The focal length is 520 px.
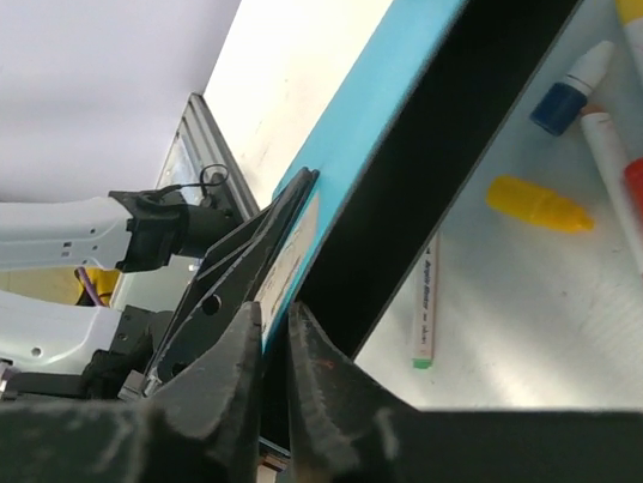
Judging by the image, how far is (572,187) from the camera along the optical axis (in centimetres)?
29.0

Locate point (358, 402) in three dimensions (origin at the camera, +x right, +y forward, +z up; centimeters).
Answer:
(0.5, 7.7, -2.4)

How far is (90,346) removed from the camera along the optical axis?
0.324 m

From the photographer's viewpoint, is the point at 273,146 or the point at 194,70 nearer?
the point at 273,146

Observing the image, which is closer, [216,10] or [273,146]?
[273,146]

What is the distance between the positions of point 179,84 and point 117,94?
0.094 metres

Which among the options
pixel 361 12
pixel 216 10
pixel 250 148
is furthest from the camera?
pixel 216 10

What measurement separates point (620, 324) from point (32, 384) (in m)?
0.330

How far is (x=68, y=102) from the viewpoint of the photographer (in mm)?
747

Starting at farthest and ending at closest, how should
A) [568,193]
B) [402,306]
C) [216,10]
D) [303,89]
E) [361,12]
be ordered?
1. [216,10]
2. [303,89]
3. [361,12]
4. [402,306]
5. [568,193]

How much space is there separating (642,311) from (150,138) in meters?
0.759

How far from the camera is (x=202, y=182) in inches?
26.20

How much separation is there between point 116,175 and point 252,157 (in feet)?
1.271

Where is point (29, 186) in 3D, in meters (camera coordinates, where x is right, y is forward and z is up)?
(-0.490, 0.828, 0.093)

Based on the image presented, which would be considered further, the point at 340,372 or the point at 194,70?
the point at 194,70

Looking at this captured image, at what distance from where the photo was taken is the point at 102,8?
0.674m

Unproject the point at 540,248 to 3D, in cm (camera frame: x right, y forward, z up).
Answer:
(12.2, 30.0, -0.4)

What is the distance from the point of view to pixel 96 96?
75.6 cm

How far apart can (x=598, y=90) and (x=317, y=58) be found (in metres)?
0.294

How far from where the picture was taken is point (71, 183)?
853mm

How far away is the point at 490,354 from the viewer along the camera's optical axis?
0.315 m

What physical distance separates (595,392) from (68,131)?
78.1cm

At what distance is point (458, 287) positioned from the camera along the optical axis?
341 millimetres
